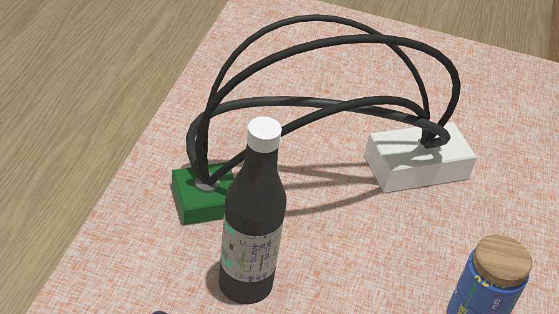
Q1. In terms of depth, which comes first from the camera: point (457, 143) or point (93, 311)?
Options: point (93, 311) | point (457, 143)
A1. point (93, 311)

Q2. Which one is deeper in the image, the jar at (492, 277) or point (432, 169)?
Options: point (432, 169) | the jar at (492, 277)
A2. point (432, 169)

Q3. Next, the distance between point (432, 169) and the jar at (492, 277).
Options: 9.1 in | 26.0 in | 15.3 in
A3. 9.1 in

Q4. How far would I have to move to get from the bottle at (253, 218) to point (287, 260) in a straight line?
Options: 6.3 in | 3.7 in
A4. 6.3 in

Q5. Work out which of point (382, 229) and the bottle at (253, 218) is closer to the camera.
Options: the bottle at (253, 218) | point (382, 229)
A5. the bottle at (253, 218)

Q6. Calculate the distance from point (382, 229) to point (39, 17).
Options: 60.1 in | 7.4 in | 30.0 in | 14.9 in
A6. 60.1 in

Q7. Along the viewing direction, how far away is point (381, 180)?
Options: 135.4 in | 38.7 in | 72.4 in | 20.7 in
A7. 38.7 in

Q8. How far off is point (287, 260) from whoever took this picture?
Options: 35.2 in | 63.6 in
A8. 35.2 in

